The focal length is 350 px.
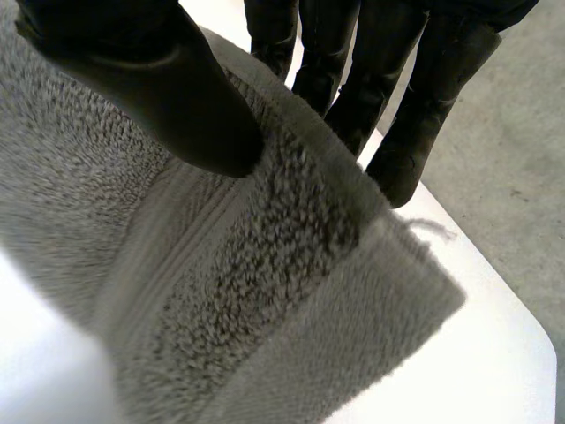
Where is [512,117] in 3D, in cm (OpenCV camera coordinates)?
(36.6, -14.4, 54.1)

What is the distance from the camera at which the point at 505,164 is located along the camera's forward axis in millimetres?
560

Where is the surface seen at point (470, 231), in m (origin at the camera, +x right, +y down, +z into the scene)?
(0.340, 0.041, 0.617)

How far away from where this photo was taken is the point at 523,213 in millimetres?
559

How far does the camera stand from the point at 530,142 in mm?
533

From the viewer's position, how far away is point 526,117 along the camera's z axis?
529mm

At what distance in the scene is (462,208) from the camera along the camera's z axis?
617mm

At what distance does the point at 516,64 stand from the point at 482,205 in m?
0.226

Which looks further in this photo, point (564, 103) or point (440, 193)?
point (440, 193)

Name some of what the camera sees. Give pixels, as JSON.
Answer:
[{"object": "towel", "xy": [256, 291]}]

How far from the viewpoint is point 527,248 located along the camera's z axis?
0.566m

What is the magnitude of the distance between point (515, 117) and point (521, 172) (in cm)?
8.7

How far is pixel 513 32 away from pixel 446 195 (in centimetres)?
27.0

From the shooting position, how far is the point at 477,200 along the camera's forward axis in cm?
59.9

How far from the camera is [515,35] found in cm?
51.6

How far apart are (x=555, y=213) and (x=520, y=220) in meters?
0.047
